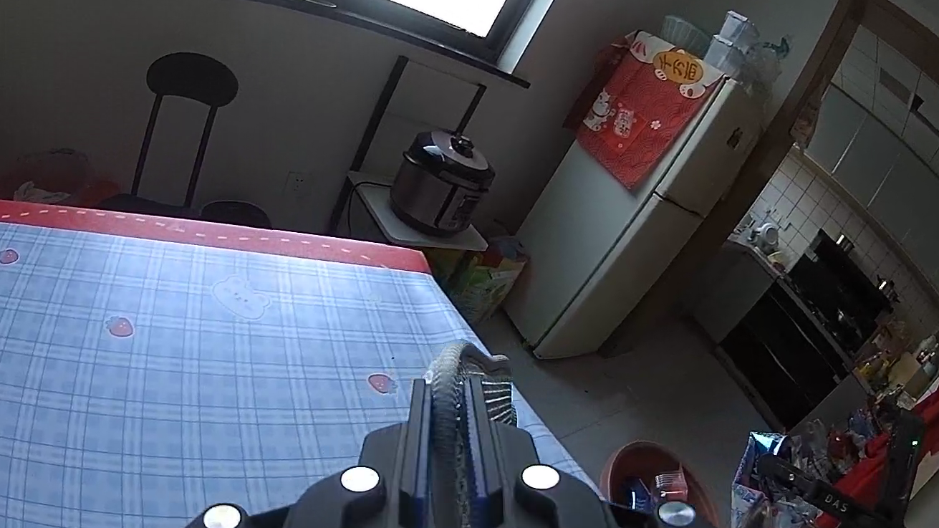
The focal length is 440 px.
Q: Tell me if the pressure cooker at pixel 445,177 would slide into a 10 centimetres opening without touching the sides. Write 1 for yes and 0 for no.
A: 0
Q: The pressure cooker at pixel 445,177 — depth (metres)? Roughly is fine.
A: That's 1.23 metres.
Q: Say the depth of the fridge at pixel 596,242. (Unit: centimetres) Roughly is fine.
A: 162 centimetres.
